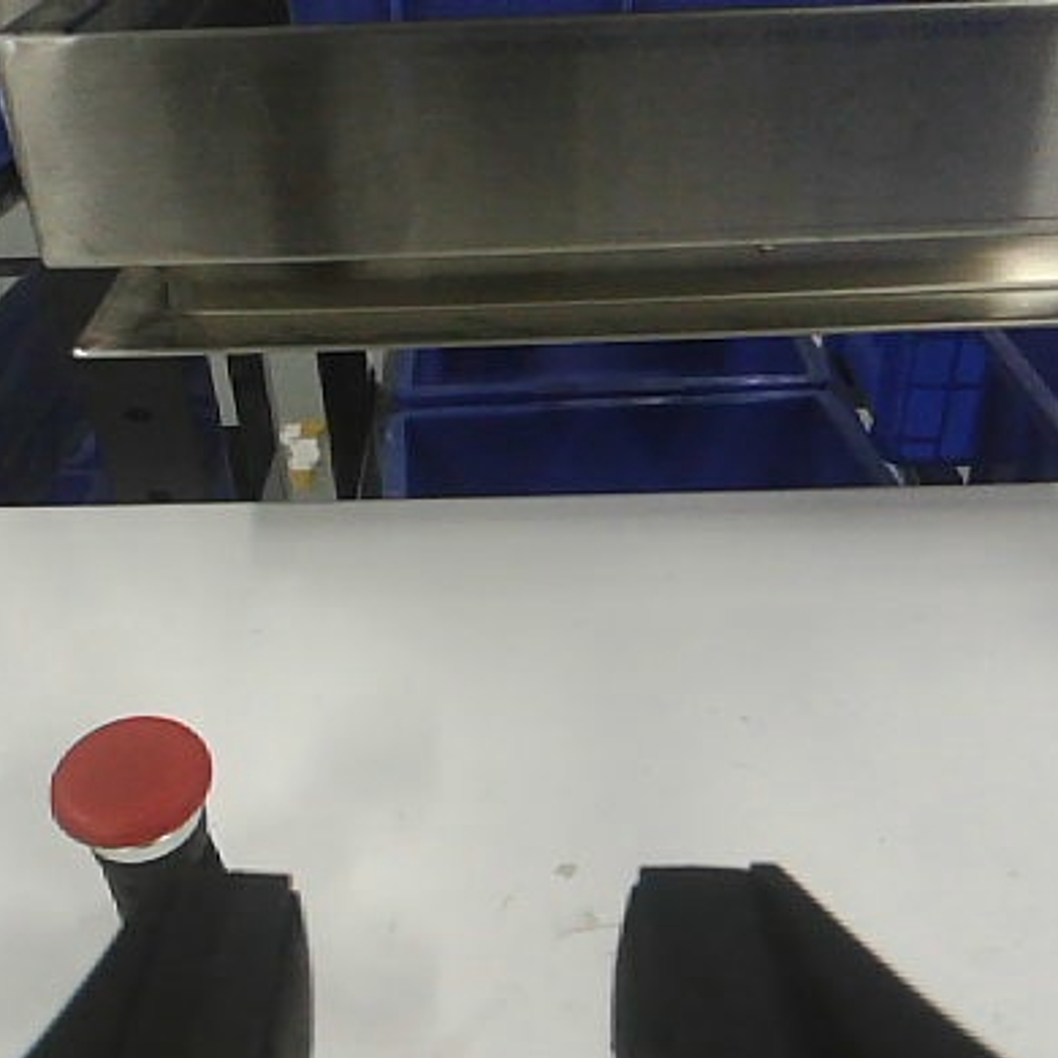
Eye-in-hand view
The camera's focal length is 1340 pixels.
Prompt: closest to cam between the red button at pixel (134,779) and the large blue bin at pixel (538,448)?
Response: It looks like the red button is nearer.

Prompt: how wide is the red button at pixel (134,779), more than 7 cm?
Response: No.

